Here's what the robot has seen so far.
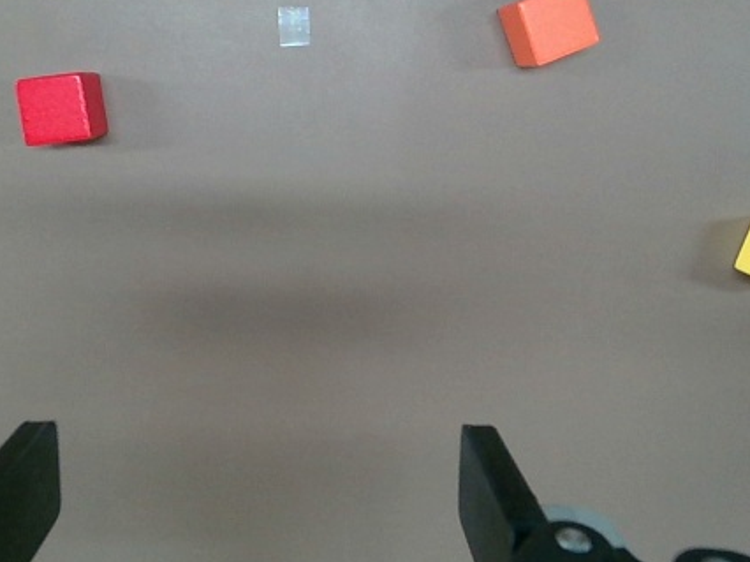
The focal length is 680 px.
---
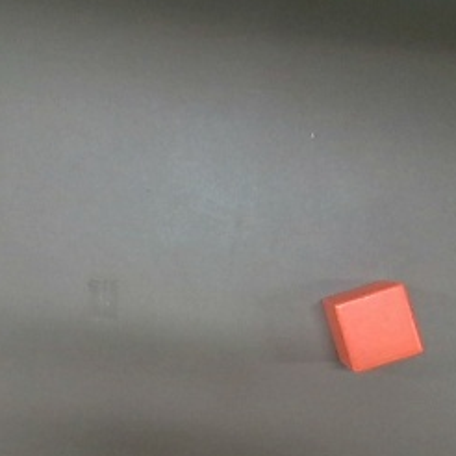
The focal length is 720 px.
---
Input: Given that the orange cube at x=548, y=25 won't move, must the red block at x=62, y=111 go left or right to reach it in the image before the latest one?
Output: Right
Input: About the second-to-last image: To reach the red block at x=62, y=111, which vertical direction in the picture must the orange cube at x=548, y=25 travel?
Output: Down
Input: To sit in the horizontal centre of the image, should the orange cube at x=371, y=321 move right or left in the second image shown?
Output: Left
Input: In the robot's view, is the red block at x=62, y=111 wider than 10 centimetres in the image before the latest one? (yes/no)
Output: No
